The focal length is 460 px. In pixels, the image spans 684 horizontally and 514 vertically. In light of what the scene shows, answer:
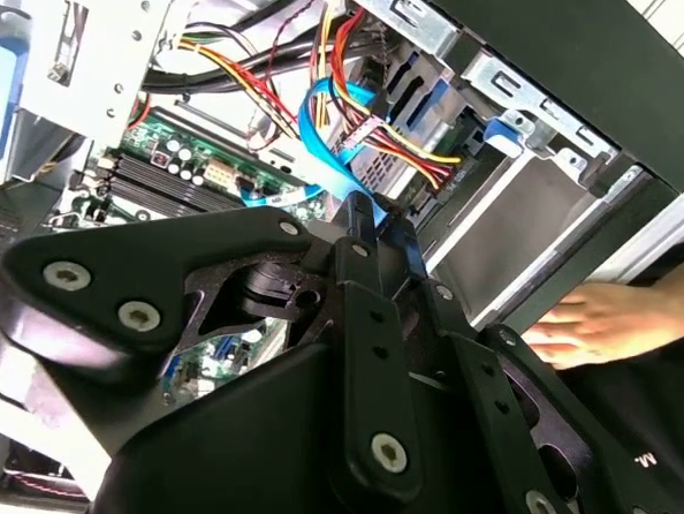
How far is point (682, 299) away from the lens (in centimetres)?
46.8

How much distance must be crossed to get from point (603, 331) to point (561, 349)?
0.044 meters

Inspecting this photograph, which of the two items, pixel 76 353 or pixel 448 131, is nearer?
pixel 76 353

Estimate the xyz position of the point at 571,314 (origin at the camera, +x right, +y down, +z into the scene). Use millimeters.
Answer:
(233, 58, 458)

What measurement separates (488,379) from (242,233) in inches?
2.38

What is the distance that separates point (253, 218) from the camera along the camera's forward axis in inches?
4.26

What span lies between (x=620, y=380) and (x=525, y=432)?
0.726m

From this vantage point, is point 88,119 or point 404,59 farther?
point 404,59

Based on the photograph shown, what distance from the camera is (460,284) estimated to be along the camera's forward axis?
30.6 centimetres

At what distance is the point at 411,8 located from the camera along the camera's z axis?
14.9cm

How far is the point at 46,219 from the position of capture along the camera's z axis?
32.3cm

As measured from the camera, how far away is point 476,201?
0.218 metres

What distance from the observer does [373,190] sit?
238mm

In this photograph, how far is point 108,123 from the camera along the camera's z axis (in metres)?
0.167

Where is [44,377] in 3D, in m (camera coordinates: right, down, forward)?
(-0.044, 0.018, 0.066)

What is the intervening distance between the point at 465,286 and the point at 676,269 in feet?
1.104

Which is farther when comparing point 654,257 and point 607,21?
point 654,257
